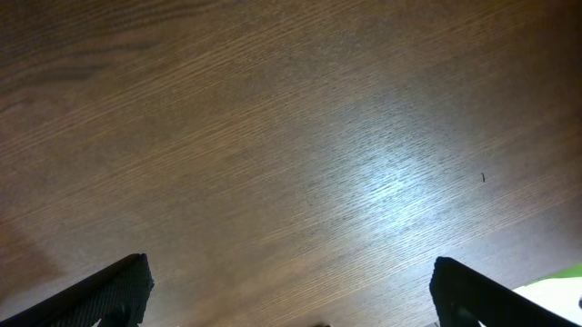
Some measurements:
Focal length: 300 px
Order the point at (502, 154) and the point at (316, 56) by distance to the camera: which is closest? Reply in plain English.
Of the point at (502, 154) and the point at (316, 56), nearest the camera position is the point at (316, 56).
Order the point at (504, 248) and the point at (97, 157) by distance to the camera: which is closest? Reply in plain English.
Of the point at (504, 248) and the point at (97, 157), nearest the camera position is the point at (97, 157).
Order the point at (25, 207) and the point at (447, 237) by distance to the camera: which is closest? Reply in plain English.
Of the point at (25, 207) and the point at (447, 237), nearest the camera position is the point at (25, 207).
How far does the camera sit from the point at (272, 84)? Roughly is fine. Reply in plain English.
The estimated depth of the point at (272, 84) from the camera is 0.23 m.
How far apart, point to point, are the point at (272, 84) and the point at (316, 56)? Roughly is fine. Reply in plain English.
The distance separating the point at (272, 84) and the point at (316, 56) is roughly 0.04 m.
Q: distance between the point at (25, 207) and the point at (97, 157)? Roughly is fine. Reply in plain English.
The estimated distance from the point at (97, 157) to the point at (25, 207) is 0.08 m.
Estimate the distance that separates the point at (447, 237) and the point at (504, 248). Roughly is fine. Reply in plain English.
As the crow flies, the point at (447, 237) to the point at (504, 248) is 0.07 m.
